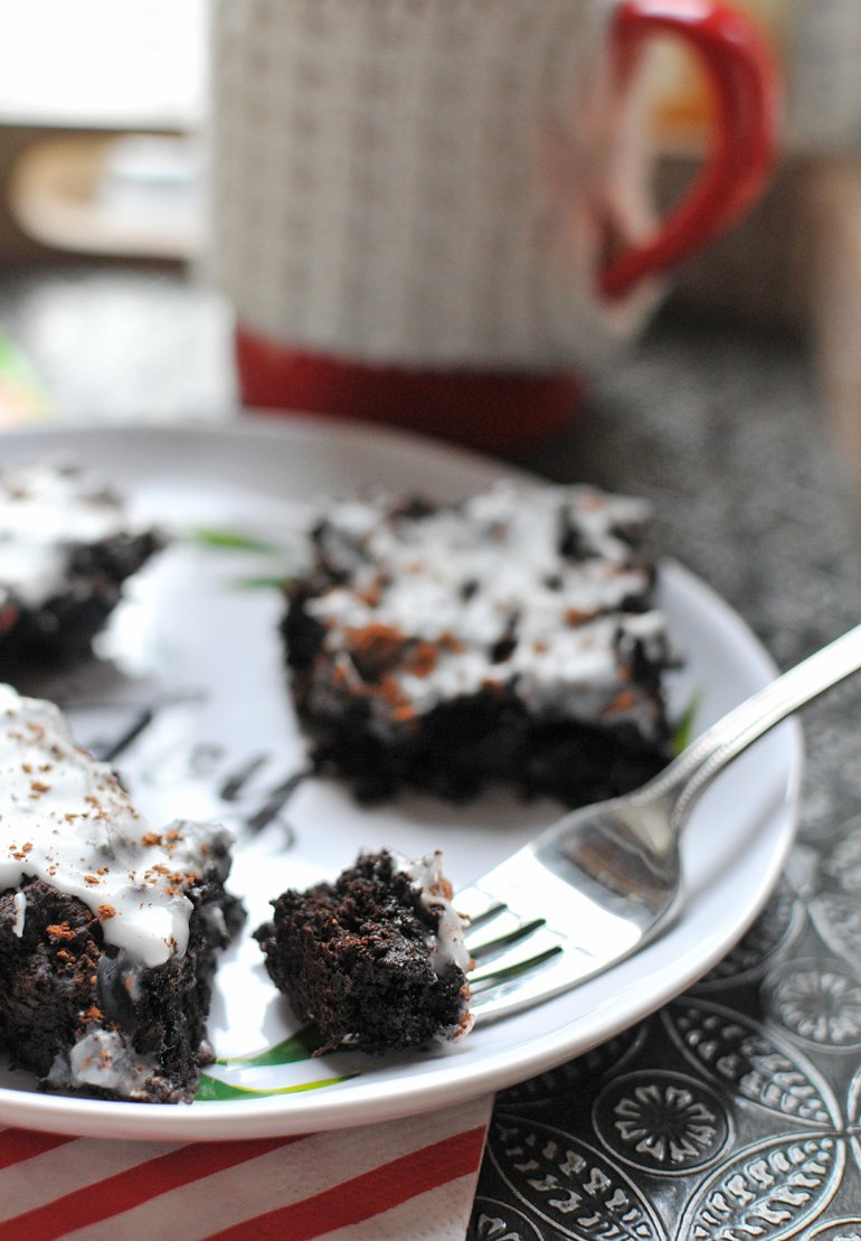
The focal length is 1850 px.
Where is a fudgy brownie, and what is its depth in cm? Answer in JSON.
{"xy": [484, 645], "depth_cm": 28.0}
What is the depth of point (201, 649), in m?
0.303
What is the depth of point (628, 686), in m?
0.274
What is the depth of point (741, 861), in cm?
25.7
